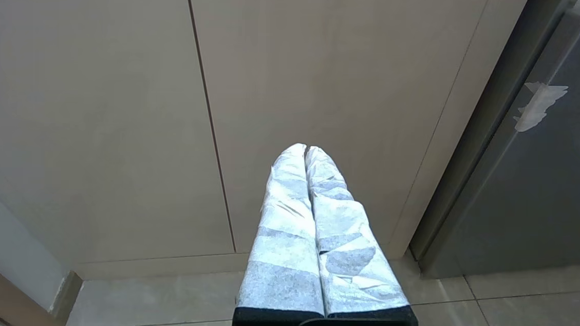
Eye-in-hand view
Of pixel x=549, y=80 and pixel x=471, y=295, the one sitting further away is pixel x=471, y=295.
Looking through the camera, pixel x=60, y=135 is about 25.4 inches away.
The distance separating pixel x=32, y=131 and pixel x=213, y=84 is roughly 14.9 inches.
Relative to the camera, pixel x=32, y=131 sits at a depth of 24.9 inches.
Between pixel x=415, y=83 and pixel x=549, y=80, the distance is 8.0 inches.
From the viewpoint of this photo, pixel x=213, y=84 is 23.6 inches away.
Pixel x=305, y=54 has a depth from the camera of 22.8 inches.
